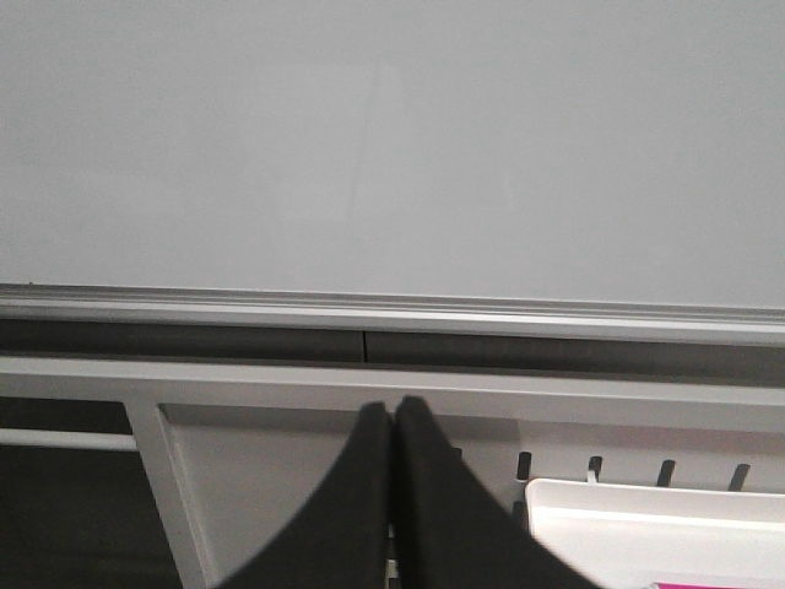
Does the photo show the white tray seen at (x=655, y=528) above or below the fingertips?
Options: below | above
below
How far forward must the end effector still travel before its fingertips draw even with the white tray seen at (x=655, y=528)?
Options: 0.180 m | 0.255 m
0.180 m
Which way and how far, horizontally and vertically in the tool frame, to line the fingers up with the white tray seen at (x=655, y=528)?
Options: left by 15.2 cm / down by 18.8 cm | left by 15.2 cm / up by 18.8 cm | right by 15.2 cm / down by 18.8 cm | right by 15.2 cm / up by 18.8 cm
right by 15.2 cm / down by 18.8 cm
